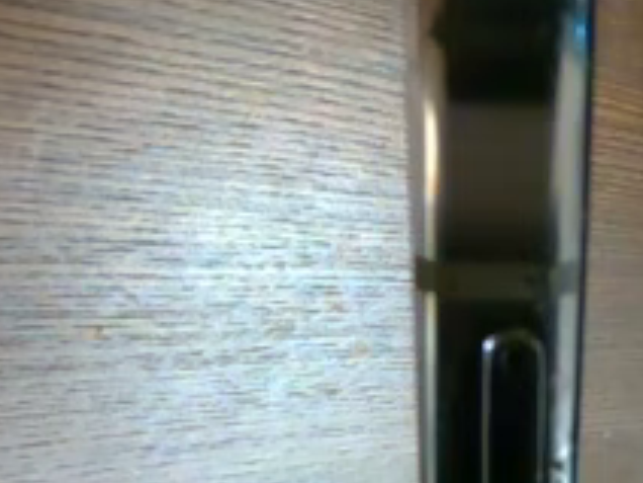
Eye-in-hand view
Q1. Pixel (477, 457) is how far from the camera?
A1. The camera is 6.4 cm from pixel (477, 457).

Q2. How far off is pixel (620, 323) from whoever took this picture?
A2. Looks like 27.2 cm.

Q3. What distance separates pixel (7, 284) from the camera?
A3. Looks like 17.9 cm.

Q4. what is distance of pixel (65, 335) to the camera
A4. That's 19.0 cm.

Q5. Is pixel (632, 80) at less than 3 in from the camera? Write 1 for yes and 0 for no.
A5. 0

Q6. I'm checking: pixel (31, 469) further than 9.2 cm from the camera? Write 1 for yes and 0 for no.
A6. 1

